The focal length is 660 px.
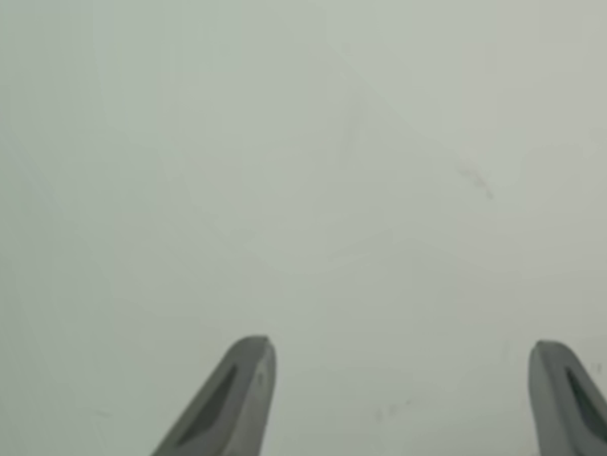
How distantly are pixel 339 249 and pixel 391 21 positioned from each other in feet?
0.613

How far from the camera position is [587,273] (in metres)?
0.548

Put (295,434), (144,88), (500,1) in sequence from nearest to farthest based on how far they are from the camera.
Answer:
(500,1)
(144,88)
(295,434)

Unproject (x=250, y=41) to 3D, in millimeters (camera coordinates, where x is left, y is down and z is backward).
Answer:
(39, -141, -536)

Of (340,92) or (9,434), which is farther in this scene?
(9,434)

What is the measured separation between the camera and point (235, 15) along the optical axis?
532mm

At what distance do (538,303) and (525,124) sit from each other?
0.523 ft

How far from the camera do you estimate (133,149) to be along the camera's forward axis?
1.875 feet

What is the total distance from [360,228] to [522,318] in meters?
0.170

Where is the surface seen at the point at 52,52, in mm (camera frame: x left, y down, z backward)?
(191, -133, -558)

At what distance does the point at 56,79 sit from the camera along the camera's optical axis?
56.4cm

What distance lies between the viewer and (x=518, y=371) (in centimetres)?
58.3

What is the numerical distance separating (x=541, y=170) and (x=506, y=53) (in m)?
0.097

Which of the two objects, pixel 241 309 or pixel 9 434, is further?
pixel 9 434

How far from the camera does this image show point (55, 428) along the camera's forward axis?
0.660m

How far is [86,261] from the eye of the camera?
23.78 inches

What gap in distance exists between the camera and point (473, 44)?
0.512 metres

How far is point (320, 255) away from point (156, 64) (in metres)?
0.197

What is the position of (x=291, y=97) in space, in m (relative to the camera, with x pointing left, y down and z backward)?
(0.009, -0.102, -0.542)

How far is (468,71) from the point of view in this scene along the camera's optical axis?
517 millimetres

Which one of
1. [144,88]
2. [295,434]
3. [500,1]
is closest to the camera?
[500,1]

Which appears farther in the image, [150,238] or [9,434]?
[9,434]

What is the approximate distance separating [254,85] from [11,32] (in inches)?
7.37
